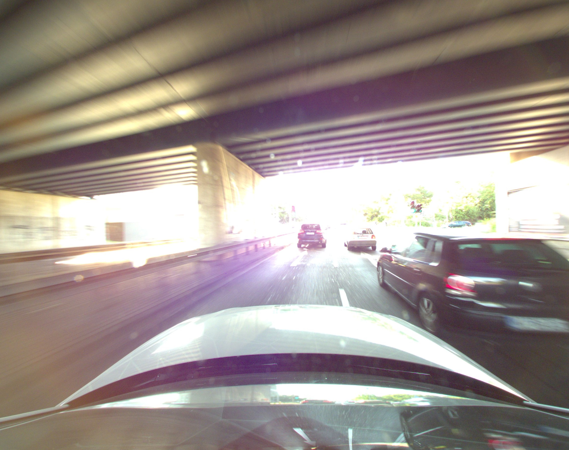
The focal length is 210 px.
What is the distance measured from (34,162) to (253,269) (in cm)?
1779

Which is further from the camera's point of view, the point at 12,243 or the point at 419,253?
the point at 12,243

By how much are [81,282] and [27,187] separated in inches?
946

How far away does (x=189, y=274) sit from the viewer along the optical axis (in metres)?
6.08

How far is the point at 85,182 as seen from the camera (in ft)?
55.2

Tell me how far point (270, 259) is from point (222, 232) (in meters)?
2.37

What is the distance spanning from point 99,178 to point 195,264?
43.4 ft

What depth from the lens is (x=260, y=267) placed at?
25.8 feet

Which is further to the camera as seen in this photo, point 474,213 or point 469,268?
point 474,213

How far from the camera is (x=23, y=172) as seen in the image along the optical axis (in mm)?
14367

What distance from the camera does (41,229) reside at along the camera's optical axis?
1810cm

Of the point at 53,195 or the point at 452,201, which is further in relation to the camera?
the point at 452,201

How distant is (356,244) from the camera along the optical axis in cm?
1195

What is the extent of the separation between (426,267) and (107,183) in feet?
74.0

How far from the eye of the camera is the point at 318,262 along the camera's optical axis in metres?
8.78

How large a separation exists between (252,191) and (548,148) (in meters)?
16.6

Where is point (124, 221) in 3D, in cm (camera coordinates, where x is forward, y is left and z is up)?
(2631, 2027, 33)

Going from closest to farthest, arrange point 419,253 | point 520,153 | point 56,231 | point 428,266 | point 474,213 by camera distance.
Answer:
1. point 428,266
2. point 419,253
3. point 520,153
4. point 56,231
5. point 474,213

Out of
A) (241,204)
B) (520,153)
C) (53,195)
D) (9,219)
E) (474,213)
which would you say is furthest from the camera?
(474,213)

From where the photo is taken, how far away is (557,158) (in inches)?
388

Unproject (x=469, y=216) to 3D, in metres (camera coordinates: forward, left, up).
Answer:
(49.41, -42.00, 1.59)

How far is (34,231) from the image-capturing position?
1768 centimetres

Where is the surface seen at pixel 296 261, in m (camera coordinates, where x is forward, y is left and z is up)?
(8.96, -0.35, -1.56)
